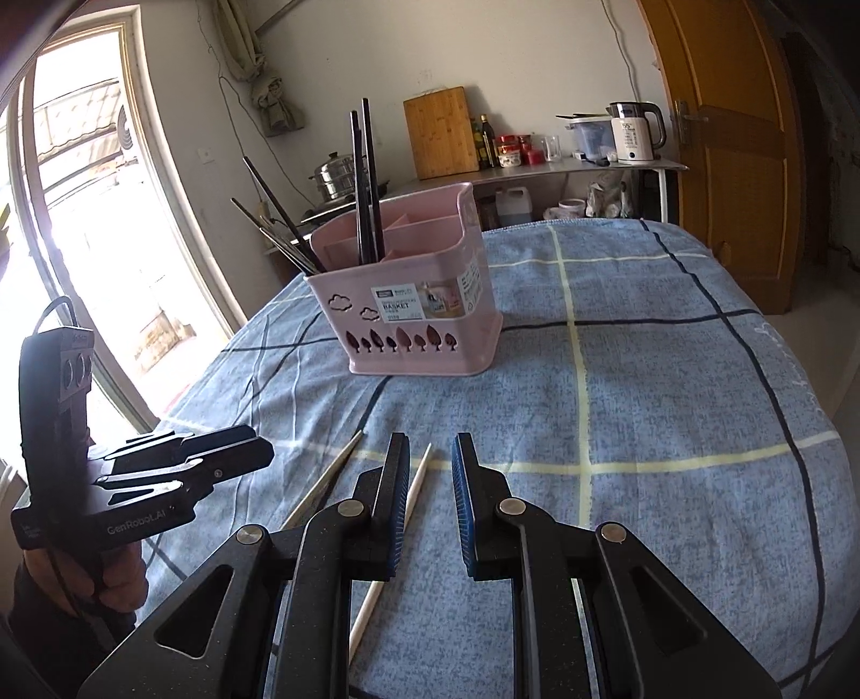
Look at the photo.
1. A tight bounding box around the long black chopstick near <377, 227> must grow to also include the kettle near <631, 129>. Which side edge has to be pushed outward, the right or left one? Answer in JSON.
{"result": "right"}
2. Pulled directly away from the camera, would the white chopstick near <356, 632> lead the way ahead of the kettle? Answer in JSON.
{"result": "no"}
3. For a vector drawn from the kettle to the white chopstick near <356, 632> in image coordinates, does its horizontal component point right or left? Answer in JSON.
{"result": "left"}
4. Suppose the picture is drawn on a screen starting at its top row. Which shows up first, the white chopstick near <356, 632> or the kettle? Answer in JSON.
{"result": "the kettle"}
